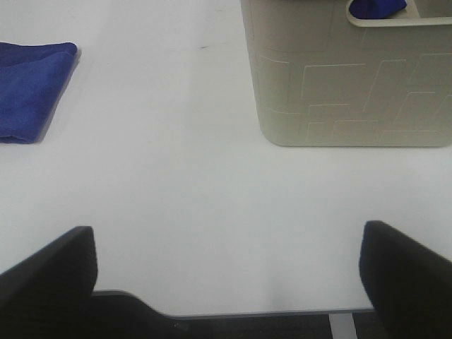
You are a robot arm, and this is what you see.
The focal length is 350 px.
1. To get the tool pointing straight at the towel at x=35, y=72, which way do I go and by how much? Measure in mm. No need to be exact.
239 mm to the left; 10 mm up
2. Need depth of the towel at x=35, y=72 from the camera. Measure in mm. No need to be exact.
463 mm
